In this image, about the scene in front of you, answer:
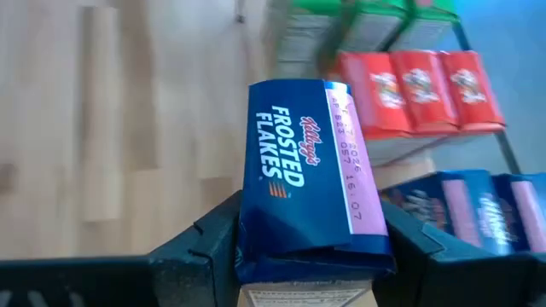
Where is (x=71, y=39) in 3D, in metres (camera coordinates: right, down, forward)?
(-0.257, -0.142, 0.341)

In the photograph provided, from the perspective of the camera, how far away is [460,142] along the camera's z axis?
247 millimetres

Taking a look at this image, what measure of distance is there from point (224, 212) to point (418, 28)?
0.857 ft

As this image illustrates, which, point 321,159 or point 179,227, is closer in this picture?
point 321,159

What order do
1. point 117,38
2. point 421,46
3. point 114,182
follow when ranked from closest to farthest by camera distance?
1. point 421,46
2. point 114,182
3. point 117,38

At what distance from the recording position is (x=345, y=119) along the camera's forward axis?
0.088m

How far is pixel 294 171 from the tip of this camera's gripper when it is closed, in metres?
0.035

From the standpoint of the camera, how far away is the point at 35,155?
29.7cm

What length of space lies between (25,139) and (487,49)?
1.749m

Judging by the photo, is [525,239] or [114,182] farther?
[114,182]

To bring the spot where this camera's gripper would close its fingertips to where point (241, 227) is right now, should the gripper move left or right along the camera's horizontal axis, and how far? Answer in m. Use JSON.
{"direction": "left", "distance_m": 0.020}

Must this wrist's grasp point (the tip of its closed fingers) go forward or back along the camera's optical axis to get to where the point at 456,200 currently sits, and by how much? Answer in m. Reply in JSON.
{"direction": "forward", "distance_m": 0.080}

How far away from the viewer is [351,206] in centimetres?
7.3

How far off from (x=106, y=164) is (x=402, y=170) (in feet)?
1.119

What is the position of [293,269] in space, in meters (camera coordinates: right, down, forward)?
(0.004, 0.029, 0.069)

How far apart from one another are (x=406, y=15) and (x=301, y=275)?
25.7 centimetres

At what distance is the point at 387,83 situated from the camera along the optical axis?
207 millimetres

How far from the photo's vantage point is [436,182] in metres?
0.201

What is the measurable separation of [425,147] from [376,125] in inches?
3.36

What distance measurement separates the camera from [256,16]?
355mm

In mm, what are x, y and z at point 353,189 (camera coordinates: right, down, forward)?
(21, 10, 76)

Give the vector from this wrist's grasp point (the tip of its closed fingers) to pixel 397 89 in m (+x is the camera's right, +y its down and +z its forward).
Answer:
(0.079, -0.067, 0.098)

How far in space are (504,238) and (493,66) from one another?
1524mm

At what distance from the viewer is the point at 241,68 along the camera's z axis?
378mm

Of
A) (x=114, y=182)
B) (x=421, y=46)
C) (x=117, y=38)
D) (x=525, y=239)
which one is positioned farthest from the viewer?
(x=117, y=38)

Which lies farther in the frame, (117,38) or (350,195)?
(117,38)

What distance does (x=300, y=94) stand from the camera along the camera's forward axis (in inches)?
3.58
